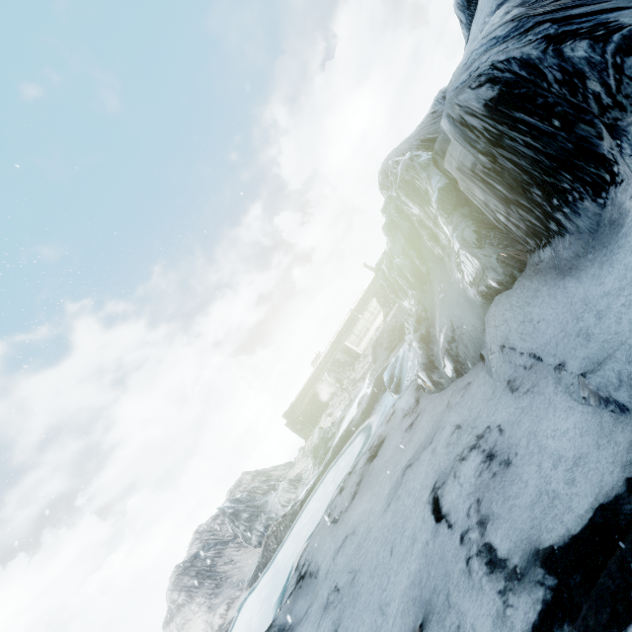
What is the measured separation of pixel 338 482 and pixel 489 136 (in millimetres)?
15339

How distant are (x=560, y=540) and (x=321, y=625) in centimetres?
583

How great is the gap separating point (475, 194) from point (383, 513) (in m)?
6.71

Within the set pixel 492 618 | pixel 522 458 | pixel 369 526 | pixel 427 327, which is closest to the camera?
pixel 492 618

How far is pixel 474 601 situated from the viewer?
3002mm

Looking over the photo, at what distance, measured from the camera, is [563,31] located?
3.54m

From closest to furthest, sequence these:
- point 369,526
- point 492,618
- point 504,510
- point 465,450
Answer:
point 492,618 < point 504,510 < point 465,450 < point 369,526

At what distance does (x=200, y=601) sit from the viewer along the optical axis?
74.5 feet

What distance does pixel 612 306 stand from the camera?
344cm

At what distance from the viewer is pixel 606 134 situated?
3605 mm

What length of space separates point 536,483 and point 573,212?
139 inches

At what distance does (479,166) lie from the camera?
4.98m

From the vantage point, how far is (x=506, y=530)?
3.24 metres

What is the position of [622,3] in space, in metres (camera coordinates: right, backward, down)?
(3.30, -3.40, -3.36)

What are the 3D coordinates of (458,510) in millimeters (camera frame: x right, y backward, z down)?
(1900, -4207, 2583)

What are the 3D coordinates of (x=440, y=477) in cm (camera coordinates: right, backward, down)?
(211, -534, 273)

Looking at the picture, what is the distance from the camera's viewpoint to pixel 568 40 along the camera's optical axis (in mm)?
3459

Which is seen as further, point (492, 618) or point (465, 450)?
point (465, 450)

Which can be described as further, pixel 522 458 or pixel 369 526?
pixel 369 526

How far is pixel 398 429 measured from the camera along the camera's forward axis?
951cm

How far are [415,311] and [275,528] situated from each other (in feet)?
59.2

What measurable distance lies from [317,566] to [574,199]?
10794 mm

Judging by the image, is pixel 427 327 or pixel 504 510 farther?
pixel 427 327
